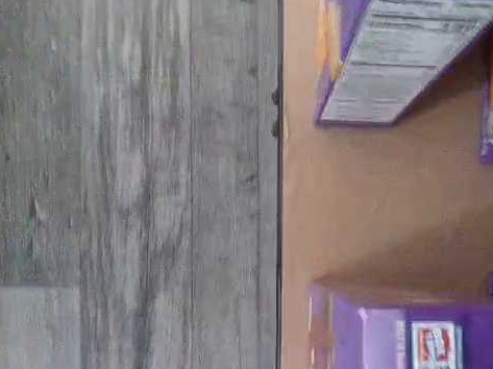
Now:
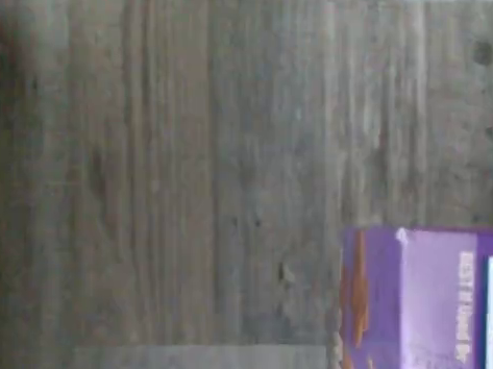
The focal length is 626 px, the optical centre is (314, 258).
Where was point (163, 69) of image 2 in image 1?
out of view
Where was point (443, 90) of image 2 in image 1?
[206, 24]
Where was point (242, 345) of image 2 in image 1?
out of view
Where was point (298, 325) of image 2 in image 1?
[51, 265]
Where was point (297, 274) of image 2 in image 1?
[49, 211]
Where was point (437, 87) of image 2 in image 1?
[200, 21]
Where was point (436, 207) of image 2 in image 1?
[198, 145]
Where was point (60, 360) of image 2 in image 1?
out of view
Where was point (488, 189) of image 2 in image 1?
[251, 128]
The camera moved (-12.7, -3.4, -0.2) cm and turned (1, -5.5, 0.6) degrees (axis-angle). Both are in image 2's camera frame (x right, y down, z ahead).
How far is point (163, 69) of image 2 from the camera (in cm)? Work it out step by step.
Same point in image 1: out of view, so can't triangulate
Depth by eye: about 45.7 cm
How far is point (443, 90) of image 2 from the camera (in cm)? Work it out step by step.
Same point in image 1: (206, 24)
Lens distortion: small
With the camera's turn undone = (206, 24) rotated by (-1, 5.5, -0.6) degrees = (265, 40)
Parallax in x = 265 - 443 = -178 px
Pixels from centre = 265 - 314 = -49 px
Depth = (focal length * move right - pixels from centre * move ahead) / parallax = (626 * (-12.7) - (-49) * (-0.2)) / (-178) = (-7950.2 - 9.8) / (-178) = -7960 / (-178) = 44.7 cm
